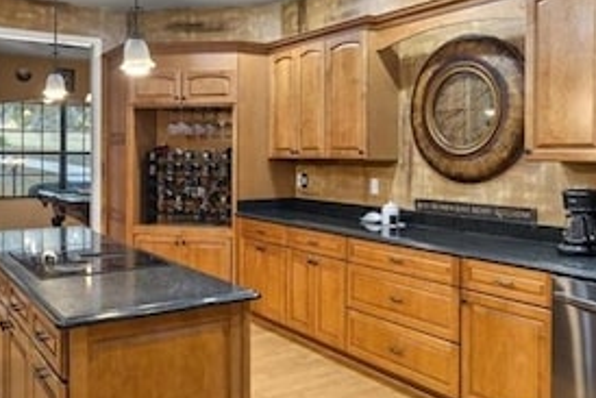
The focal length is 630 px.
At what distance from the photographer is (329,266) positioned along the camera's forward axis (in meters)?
4.32

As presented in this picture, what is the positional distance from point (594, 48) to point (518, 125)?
768 mm

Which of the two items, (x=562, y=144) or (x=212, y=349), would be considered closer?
(x=212, y=349)

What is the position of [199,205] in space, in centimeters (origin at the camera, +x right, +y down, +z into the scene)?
(-91, 5, 569)

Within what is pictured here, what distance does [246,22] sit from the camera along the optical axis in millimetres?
5878

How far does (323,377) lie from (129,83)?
3097mm

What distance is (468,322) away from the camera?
3.36 meters

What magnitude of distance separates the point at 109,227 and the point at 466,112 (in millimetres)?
3564

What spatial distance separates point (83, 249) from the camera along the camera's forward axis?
10.5ft

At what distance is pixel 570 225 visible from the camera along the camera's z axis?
327 centimetres

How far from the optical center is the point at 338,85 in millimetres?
4653

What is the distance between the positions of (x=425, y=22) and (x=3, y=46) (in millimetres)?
5657

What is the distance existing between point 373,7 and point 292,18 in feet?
3.53

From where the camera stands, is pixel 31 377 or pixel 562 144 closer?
pixel 31 377

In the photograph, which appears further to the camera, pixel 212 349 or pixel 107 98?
pixel 107 98

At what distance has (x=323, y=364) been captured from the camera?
429cm

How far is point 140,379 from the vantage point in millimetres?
2104

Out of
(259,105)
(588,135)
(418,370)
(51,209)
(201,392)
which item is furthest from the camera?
(51,209)

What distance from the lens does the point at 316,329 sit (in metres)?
4.48

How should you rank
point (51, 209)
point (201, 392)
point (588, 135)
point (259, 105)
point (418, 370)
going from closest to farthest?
1. point (201, 392)
2. point (588, 135)
3. point (418, 370)
4. point (259, 105)
5. point (51, 209)

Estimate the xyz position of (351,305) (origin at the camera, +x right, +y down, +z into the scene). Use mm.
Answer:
(336, 682, 4145)

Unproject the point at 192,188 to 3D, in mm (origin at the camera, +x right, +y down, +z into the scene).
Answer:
(-977, -110, 5691)

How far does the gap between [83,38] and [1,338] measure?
3762 mm
